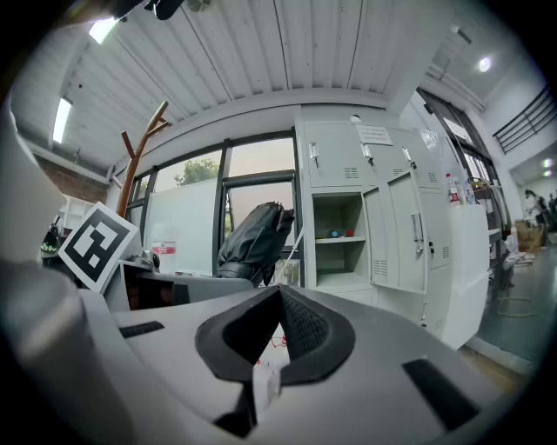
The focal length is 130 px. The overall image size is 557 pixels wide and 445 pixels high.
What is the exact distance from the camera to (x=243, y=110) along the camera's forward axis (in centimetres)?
132.1

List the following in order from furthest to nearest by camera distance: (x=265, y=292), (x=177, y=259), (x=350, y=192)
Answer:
1. (x=177, y=259)
2. (x=350, y=192)
3. (x=265, y=292)

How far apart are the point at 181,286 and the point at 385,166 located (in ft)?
2.871

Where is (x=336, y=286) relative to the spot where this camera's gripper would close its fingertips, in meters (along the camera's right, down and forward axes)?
(0.248, 0.227, 0.396)

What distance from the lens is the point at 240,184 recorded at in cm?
151.2

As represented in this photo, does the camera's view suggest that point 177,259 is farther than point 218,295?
Yes

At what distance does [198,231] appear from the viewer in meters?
1.480

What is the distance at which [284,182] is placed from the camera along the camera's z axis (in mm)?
1461

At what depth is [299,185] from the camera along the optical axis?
132.2 cm

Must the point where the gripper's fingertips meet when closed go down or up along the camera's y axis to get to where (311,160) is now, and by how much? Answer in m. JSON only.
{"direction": "up", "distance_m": 0.364}

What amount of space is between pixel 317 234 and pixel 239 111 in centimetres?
170.4

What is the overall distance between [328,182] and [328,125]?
1.277 ft

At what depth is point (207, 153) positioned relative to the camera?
5.738 feet

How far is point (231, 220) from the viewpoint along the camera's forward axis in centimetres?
150.8

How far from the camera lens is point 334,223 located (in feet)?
3.102

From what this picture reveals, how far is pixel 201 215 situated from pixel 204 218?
63mm

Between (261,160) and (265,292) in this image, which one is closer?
(265,292)

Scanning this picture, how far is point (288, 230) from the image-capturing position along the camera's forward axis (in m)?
0.196

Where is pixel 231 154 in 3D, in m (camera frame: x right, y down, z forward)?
(-0.678, -0.949, 1.683)

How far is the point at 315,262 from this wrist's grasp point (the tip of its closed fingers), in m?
0.478

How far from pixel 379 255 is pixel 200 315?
62.7cm

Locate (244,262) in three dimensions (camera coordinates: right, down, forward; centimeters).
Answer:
(-4.3, 5.2, 15.5)

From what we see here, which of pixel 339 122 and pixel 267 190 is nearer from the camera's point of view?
pixel 339 122

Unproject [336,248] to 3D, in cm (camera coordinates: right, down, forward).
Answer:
(41.7, 20.0, 91.5)

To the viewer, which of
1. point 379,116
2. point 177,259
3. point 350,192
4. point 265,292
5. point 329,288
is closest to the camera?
point 265,292

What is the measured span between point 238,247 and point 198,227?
164.7cm

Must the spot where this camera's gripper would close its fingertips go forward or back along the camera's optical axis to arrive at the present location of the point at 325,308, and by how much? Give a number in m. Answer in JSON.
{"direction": "back", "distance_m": 0.038}
